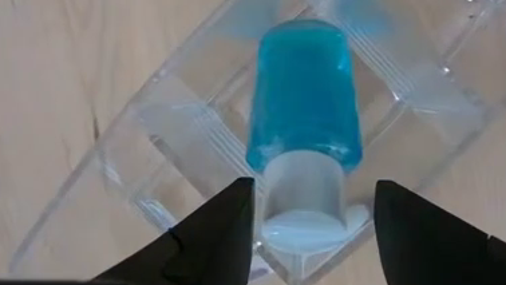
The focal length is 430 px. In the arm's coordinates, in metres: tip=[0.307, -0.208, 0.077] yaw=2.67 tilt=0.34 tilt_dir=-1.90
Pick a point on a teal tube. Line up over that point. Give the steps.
Teal tube: pixel (301, 106)
Where the gripper would land: (313, 197)
Offset right in the image ≈ -0.002 m
Offset up in the image ≈ 0.023 m
Image right, in the arm's axes = (cos(yaw), sin(yaw)) = (cos(2.67), sin(2.67)) = (-0.891, 0.454)
Image up, in the arm's axes = (-sin(yaw), cos(yaw)) = (-0.454, -0.891)
Move = offset right × image right + offset up × image up = -0.002 × (-0.891, 0.454) + 0.023 × (-0.454, -0.891) = (-0.009, -0.021) m
Goal = tip + move = (0.307, -0.208) + (-0.009, -0.021) = (0.298, -0.229) m
Length of the move = √((-0.009)² + (-0.021)²) = 0.023 m
Lined up already (within 0.02 m)? 0.023 ≥ 0.02, so no
